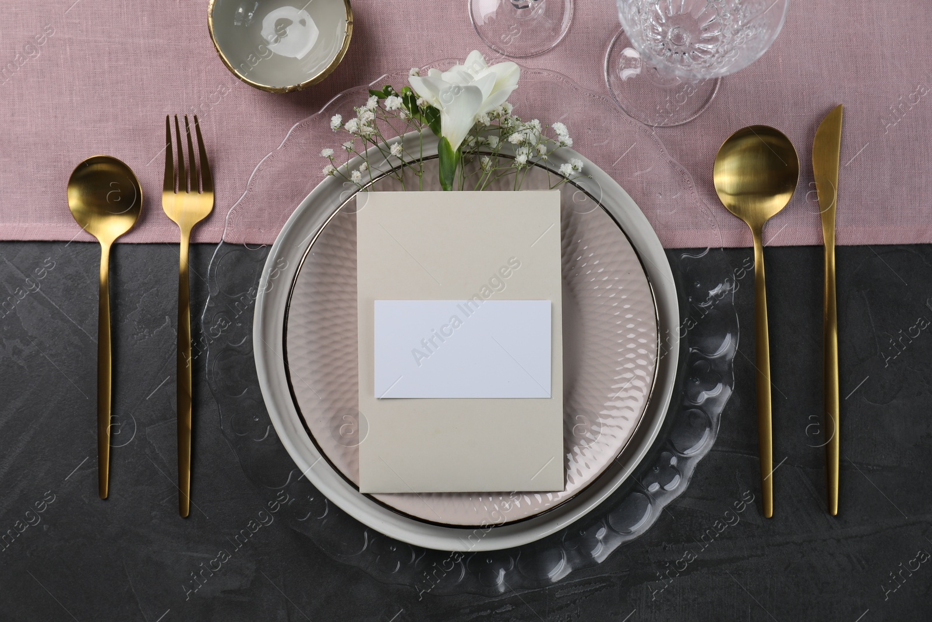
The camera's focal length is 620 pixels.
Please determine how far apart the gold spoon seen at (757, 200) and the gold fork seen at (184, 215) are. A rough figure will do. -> Approx. 12 inches.
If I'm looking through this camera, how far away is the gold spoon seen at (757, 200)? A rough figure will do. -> Approx. 14 inches.
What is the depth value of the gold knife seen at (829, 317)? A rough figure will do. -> Approx. 14 inches.
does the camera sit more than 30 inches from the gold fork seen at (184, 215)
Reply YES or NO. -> NO.
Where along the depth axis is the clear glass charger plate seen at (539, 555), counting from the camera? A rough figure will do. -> Approx. 13 inches.
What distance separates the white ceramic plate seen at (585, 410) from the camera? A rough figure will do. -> Approx. 13 inches.
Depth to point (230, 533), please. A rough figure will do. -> Approx. 14 inches.
